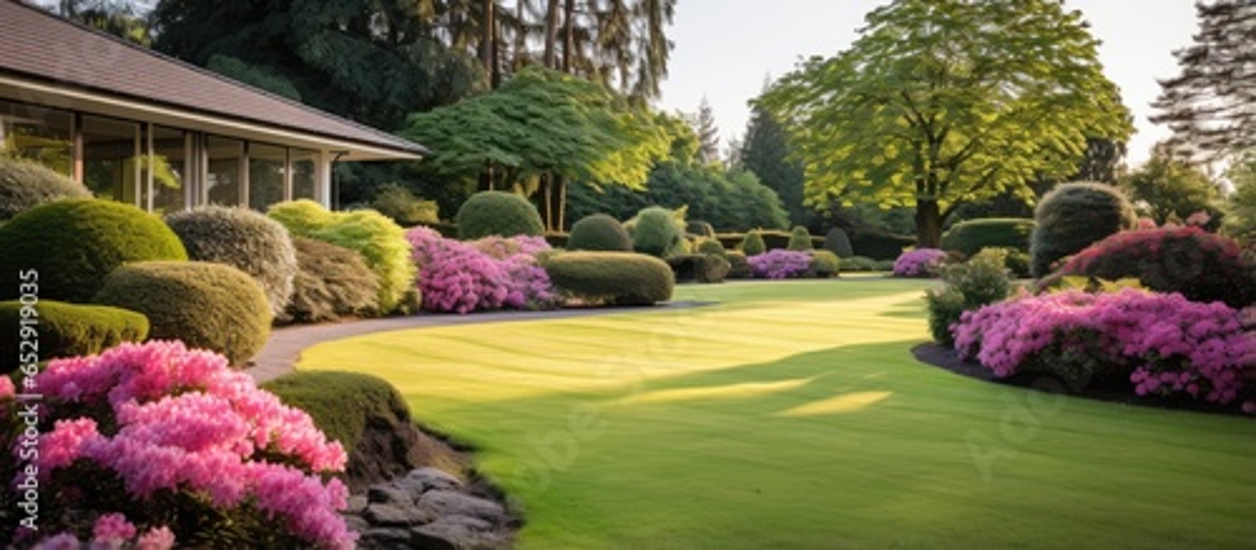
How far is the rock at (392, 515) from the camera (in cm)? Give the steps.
Opposite edges: (363, 514), (429, 517)
Actual span ≈ 30.9 cm
Span in pixels = √((429 − 363)² + (517 − 514)²) = 66 px
Focal length ≈ 930 px
Distance from the camera = focal length × actual span ÷ span in pixels = 930 × 30.9 ÷ 66 = 435.4 cm
